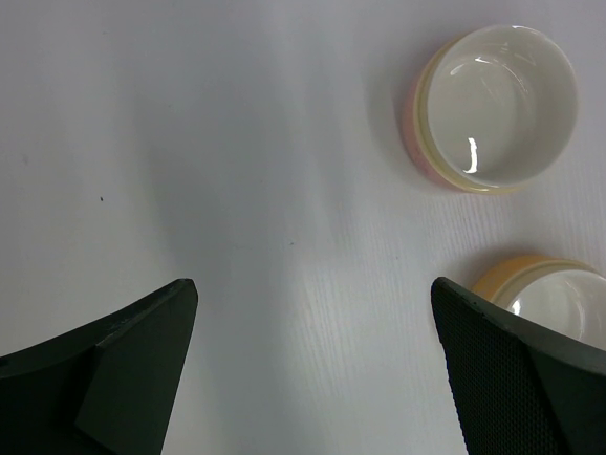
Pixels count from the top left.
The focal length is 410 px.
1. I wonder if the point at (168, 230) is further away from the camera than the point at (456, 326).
yep
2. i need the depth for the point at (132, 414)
around 10.0 centimeters
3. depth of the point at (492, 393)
around 9.7 centimeters
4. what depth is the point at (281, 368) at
around 33.6 centimeters
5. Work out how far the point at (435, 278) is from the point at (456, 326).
around 22.3 centimeters
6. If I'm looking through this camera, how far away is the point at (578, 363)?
around 7.2 centimeters
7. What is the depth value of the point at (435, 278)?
around 33.6 centimeters
